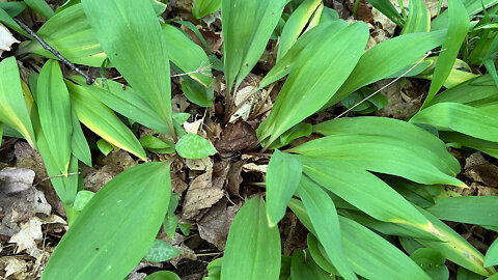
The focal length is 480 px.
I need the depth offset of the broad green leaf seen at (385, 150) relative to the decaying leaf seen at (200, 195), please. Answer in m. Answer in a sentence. I'd say -0.076 meters.
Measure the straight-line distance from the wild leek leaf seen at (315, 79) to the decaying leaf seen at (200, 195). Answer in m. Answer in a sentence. I'd say 0.177 meters.
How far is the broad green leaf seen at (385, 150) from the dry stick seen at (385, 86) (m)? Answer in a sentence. The distance is about 0.100 meters.
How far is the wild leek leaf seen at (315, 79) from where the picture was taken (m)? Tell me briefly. 0.495 meters.
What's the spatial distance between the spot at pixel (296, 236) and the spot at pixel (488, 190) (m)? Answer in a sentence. The distance is about 0.240 meters.
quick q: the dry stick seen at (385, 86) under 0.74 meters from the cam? Yes.
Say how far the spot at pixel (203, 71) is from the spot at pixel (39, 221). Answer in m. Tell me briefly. approx 0.231 meters
